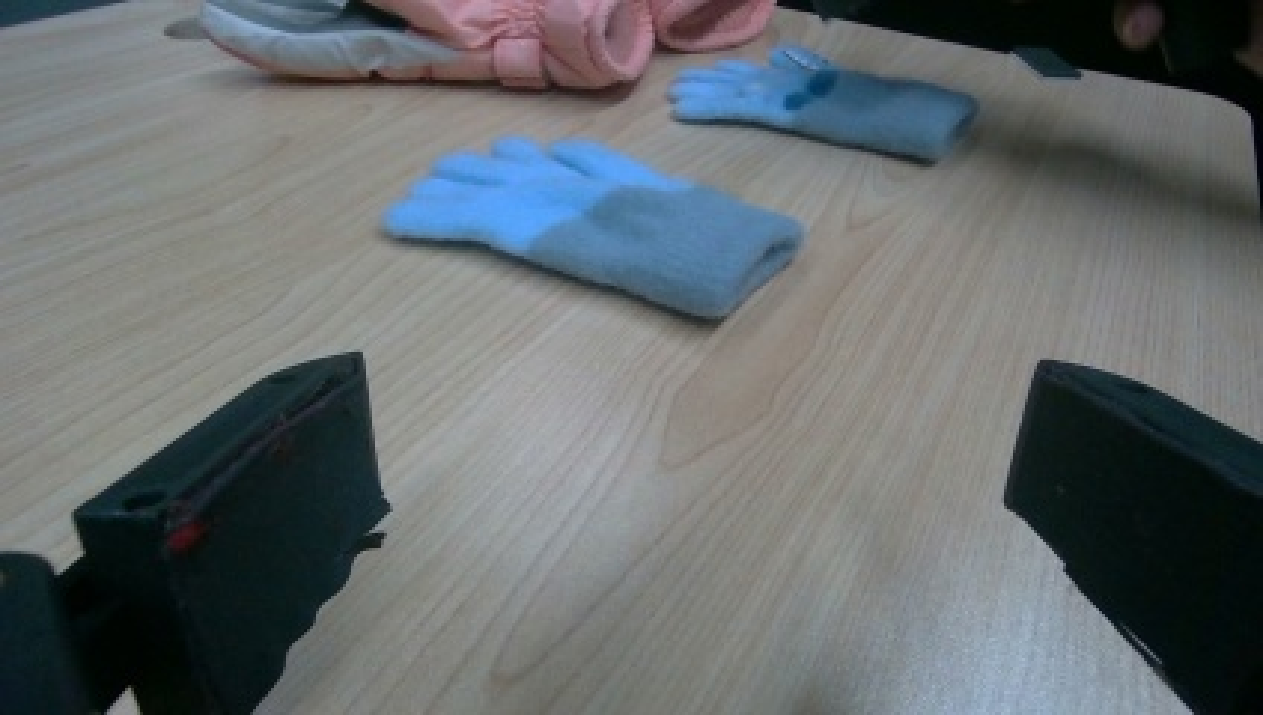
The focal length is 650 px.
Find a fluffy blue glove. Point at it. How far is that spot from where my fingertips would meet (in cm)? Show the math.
Where the fingertips would meet: at (686, 401), depth ≈ 11.4 cm
Fluffy blue glove: at (564, 204), depth ≈ 21.5 cm
Forward = object depth − fingertip depth = 21.5 − 11.4 = 10.1 cm
Right of the fingertips ≈ -3.2 cm
Down from the fingertips ≈ -5.9 cm
Straight-line distance = √(forward² + right² + down²) = √(10.1² + (-3.2)² + (-5.9)²) = 12.1 cm
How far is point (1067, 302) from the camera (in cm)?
20.5
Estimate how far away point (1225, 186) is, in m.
0.266
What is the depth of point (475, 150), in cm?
26.9
